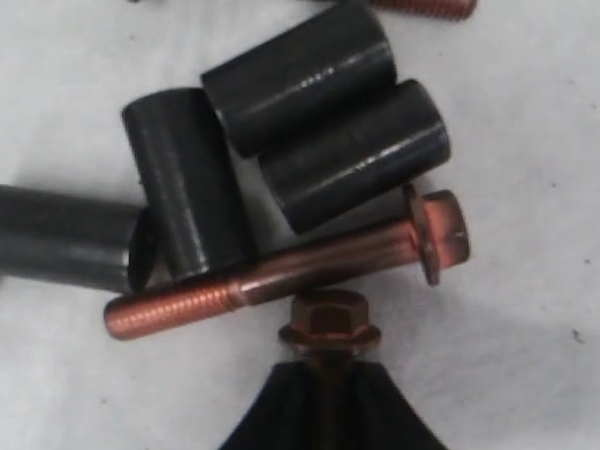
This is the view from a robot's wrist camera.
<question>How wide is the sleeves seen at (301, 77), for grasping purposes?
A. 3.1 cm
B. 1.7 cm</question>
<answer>B. 1.7 cm</answer>
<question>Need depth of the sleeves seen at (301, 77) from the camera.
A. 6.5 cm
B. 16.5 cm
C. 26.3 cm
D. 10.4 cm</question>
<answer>D. 10.4 cm</answer>
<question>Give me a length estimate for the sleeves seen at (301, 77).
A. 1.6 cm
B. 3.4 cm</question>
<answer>B. 3.4 cm</answer>
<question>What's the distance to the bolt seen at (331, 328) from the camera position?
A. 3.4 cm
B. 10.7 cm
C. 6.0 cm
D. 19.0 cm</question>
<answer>B. 10.7 cm</answer>
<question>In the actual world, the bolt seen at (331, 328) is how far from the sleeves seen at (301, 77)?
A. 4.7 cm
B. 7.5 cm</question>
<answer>A. 4.7 cm</answer>
